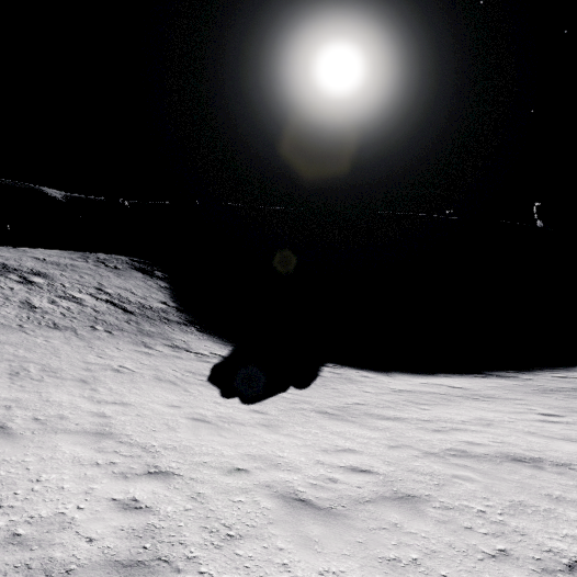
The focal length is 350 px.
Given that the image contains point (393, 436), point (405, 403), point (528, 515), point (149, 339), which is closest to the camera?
point (528, 515)

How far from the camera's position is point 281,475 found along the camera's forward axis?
19.7ft

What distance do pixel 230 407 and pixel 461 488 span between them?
6263 mm

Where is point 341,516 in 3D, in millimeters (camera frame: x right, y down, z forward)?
(752, 3295, 4854)

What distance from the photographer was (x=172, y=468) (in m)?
5.64

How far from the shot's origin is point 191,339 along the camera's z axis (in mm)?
19681

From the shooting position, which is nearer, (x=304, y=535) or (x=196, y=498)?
(x=304, y=535)

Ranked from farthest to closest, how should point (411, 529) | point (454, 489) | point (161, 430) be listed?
point (161, 430)
point (454, 489)
point (411, 529)

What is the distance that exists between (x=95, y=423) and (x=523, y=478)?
8.91 meters

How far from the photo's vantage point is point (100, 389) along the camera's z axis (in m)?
9.70

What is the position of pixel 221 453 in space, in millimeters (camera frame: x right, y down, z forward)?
(-1353, 3312, 6668)

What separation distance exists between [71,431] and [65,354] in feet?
22.6

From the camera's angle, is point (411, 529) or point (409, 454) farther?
point (409, 454)

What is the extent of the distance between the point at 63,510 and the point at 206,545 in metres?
1.89

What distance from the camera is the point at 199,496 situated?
15.8 ft

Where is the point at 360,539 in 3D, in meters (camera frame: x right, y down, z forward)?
(0.91, 3.24, 4.33)

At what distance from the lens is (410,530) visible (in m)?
4.72

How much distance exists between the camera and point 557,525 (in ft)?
17.2

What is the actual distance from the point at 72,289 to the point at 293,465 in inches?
900

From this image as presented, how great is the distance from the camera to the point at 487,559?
13.9 feet

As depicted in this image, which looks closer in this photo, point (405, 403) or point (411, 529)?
point (411, 529)

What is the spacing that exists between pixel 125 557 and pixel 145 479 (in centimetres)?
180

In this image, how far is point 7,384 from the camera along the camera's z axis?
866 centimetres
